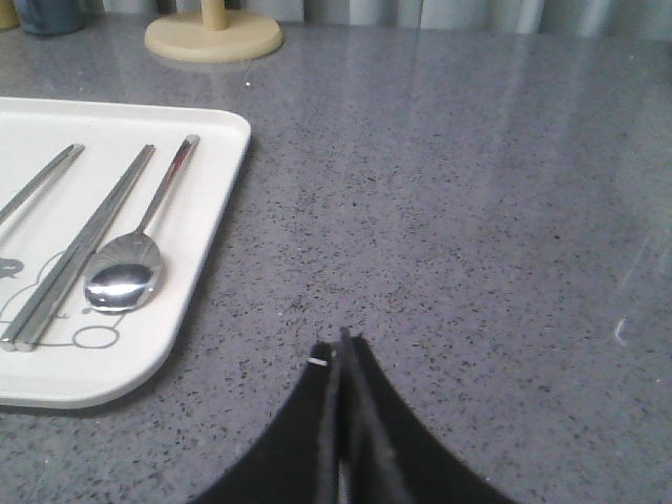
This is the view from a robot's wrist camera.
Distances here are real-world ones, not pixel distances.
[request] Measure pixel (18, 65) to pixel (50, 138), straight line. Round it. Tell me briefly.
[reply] roughly 18 cm
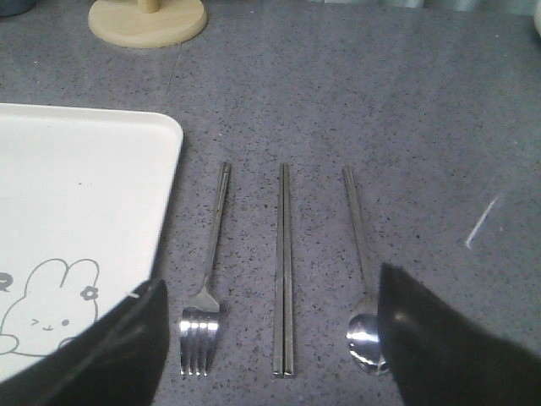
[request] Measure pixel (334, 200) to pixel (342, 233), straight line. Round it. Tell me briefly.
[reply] roughly 3 cm
